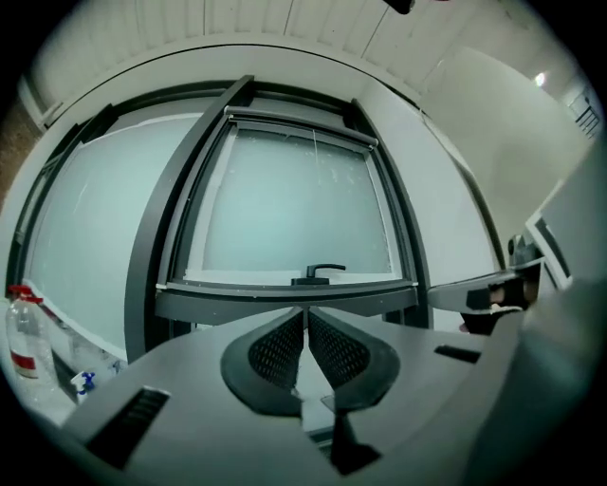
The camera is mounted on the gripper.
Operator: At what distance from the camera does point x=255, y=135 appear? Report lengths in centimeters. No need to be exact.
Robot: 60 cm.
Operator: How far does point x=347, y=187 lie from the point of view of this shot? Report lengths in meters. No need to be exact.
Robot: 0.63 m.
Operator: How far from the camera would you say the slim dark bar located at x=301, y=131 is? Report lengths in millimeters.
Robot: 621 mm.
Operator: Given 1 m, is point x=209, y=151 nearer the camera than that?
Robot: Yes.
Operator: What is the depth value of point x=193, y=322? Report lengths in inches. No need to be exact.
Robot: 11 in.
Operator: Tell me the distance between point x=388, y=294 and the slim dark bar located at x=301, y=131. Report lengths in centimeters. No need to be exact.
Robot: 82 cm.
